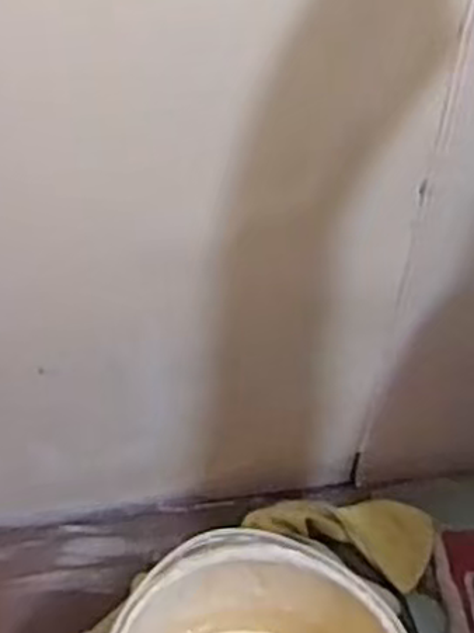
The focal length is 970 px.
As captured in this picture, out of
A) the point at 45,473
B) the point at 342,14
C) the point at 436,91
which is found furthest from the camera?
the point at 45,473

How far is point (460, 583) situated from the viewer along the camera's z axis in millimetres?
810

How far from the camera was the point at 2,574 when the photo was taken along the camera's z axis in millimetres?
805

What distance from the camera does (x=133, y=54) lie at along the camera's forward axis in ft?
1.73

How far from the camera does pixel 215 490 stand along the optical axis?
83.3 cm

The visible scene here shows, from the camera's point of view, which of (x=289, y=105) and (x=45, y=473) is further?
(x=45, y=473)

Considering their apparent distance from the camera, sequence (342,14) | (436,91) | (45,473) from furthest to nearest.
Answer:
(45,473) → (436,91) → (342,14)

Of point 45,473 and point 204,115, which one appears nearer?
point 204,115

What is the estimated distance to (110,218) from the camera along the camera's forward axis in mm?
609

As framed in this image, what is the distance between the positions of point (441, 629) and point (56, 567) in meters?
0.31

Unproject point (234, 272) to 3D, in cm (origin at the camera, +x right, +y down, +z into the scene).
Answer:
(-0.1, -2.9, 65.4)

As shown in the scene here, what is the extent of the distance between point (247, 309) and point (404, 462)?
0.32 meters

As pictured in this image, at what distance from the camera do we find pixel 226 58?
1.759 ft

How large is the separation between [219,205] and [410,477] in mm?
424

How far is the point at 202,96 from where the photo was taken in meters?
0.55

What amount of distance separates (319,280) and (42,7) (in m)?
0.28

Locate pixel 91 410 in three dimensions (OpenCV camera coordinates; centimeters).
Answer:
(-11.1, 7.1, 74.2)

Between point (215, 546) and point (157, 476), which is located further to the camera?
point (157, 476)

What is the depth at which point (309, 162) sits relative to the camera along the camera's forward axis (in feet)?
2.00

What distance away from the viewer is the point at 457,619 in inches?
30.88

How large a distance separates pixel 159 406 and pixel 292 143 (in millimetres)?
247

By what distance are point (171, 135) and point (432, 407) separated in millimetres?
456

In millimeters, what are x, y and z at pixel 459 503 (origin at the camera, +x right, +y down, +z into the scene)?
(202, 170, 897)
